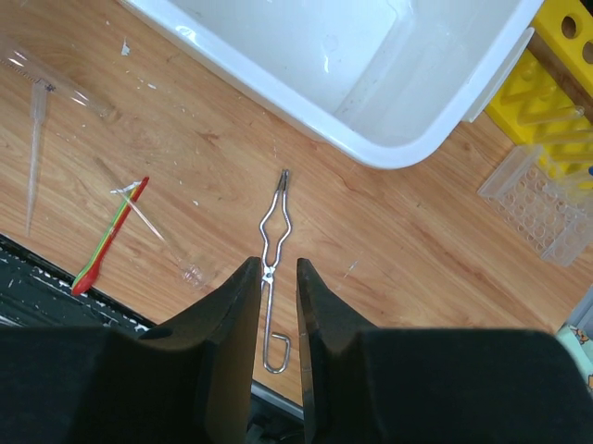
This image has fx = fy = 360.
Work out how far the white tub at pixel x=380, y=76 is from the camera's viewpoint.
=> approx. 0.390 meters
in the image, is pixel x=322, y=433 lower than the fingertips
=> yes
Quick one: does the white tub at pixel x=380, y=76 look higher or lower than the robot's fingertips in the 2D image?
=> higher
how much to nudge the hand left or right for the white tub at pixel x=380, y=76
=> 0.100 meters right
